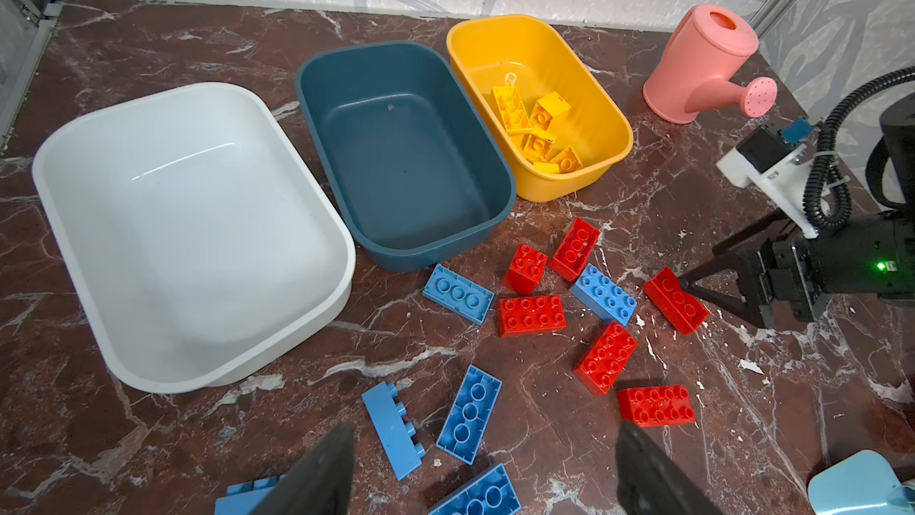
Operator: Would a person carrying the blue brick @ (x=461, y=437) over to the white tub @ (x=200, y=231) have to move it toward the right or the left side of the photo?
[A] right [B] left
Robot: [B]
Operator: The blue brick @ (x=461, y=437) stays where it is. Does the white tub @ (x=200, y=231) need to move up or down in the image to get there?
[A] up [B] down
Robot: [B]
